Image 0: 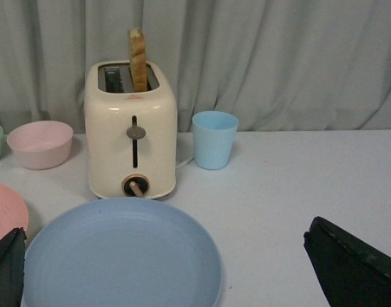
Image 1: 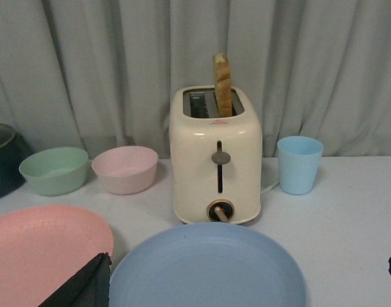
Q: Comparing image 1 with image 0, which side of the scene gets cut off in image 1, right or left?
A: right
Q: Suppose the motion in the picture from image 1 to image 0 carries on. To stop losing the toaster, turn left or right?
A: left
